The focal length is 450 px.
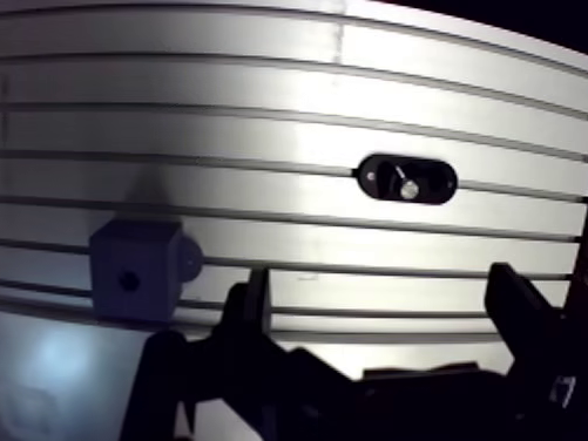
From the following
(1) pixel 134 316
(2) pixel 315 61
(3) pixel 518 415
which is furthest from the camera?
(2) pixel 315 61

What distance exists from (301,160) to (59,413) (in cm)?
42.8

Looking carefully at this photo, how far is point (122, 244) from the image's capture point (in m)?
0.369

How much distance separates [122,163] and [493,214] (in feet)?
1.281

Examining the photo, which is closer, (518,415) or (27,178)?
(518,415)

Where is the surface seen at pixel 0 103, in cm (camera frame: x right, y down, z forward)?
(-31.3, -12.5, 39.4)

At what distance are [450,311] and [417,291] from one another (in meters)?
0.054

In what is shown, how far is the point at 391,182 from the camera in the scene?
411 millimetres

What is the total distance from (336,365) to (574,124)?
15.28 inches

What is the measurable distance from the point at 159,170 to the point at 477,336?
15.74 inches

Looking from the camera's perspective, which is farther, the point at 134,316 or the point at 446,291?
the point at 446,291

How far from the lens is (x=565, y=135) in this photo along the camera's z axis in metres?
0.440

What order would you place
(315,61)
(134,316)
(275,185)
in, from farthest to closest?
(275,185), (315,61), (134,316)

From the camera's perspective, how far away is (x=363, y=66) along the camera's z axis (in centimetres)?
41.1

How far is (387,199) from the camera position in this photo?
17.09 inches

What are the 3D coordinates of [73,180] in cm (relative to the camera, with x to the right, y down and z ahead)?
(-22.5, -4.2, 41.9)

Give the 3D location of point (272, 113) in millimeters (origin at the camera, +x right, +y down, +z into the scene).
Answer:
(-20, -103, 424)

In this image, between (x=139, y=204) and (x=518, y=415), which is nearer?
(x=518, y=415)

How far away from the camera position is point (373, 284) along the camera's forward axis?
46.7cm

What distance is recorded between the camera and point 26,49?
38.1 centimetres

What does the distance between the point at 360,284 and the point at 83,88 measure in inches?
13.69

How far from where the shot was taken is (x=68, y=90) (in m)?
0.397

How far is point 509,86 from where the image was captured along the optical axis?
423 millimetres
